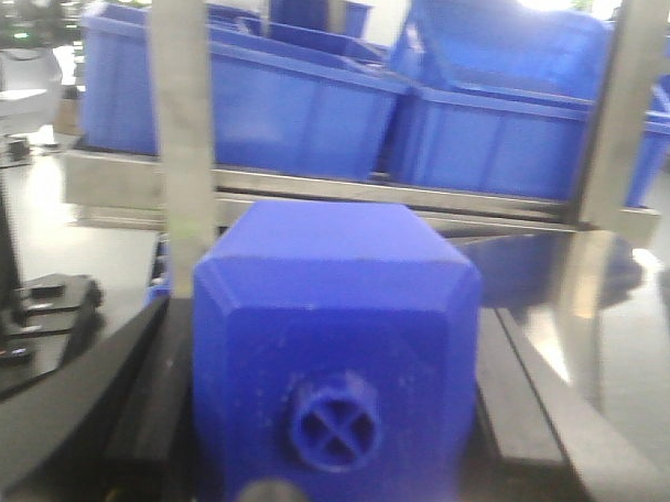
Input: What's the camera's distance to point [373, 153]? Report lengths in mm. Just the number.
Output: 852
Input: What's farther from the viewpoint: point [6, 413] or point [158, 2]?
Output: point [158, 2]
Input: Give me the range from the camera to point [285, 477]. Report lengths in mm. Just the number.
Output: 83
